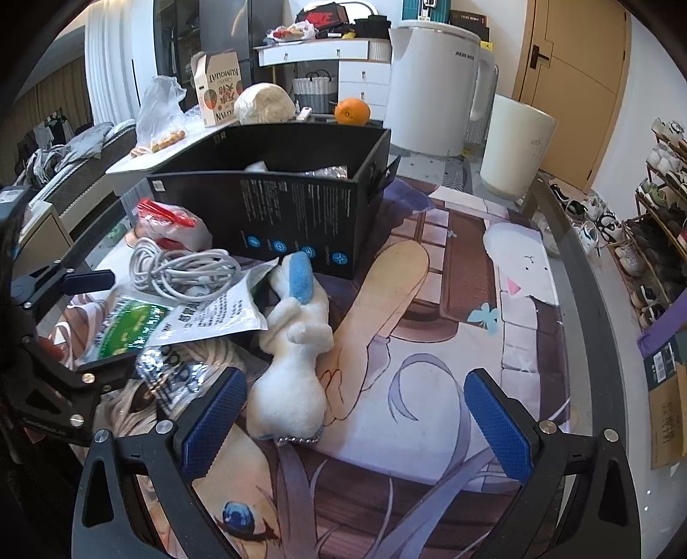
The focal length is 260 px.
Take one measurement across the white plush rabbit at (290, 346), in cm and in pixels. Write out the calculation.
Real span: about 3.6 cm
Endpoints: (259, 342), (327, 351)
Span in the image = sqrt((327 - 259)^2 + (351 - 342)^2) = 69 px
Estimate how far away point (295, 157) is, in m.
0.234
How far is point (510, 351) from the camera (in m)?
0.151
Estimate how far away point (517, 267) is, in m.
0.202
